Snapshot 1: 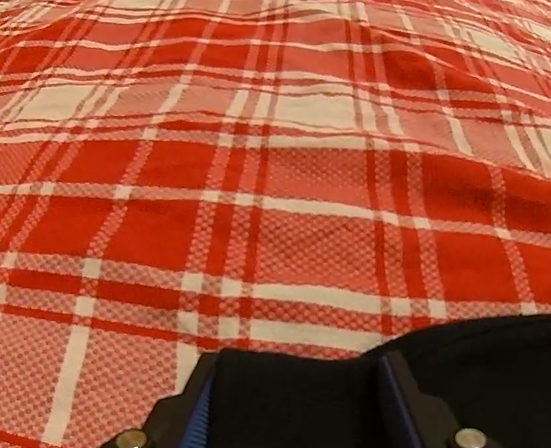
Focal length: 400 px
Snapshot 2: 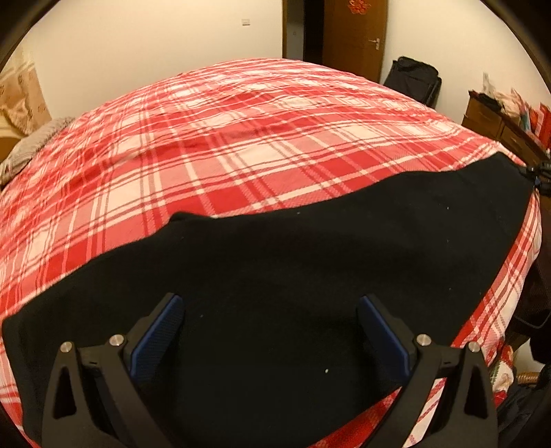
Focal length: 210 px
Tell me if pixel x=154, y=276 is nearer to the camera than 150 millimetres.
Yep
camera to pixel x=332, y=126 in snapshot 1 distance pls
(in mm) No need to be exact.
195
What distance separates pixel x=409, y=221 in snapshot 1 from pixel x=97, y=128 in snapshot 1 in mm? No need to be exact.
158
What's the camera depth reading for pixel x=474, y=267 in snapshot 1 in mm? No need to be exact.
139
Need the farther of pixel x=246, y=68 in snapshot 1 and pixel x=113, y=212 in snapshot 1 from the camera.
pixel x=246, y=68 in snapshot 1
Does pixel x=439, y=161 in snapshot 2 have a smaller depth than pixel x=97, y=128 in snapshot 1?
Nope
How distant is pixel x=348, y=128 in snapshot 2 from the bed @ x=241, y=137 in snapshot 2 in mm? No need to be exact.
167
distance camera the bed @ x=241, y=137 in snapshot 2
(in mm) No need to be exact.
265
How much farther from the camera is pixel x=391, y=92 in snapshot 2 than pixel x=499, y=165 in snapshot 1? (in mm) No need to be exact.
387
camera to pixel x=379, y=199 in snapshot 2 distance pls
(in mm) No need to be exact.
162
